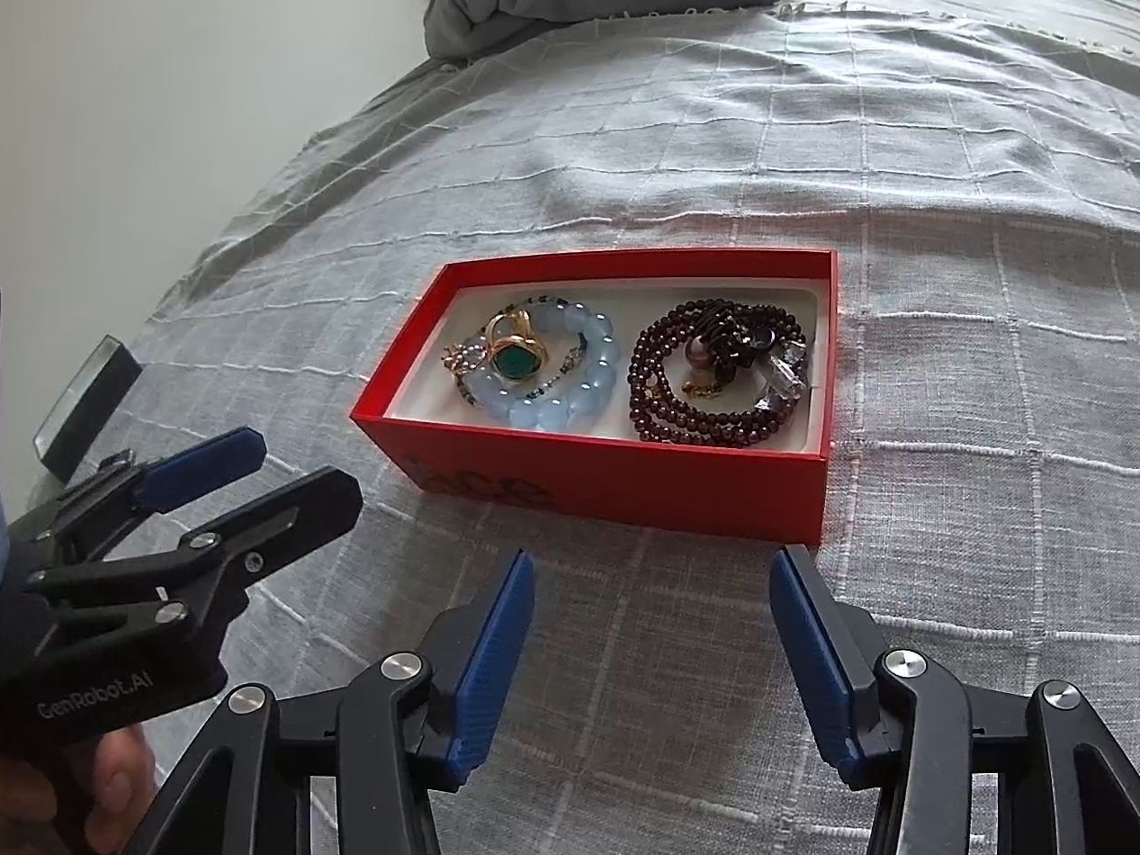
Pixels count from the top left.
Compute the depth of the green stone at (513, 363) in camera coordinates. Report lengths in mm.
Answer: It's roughly 210 mm from the lens.
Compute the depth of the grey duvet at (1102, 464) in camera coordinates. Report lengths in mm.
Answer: It's roughly 166 mm from the lens.
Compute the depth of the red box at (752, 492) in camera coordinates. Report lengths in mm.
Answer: It's roughly 164 mm from the lens.
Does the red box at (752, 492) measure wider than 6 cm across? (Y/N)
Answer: Y
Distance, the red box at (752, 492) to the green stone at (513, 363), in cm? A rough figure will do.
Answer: Somewhere around 11 cm.
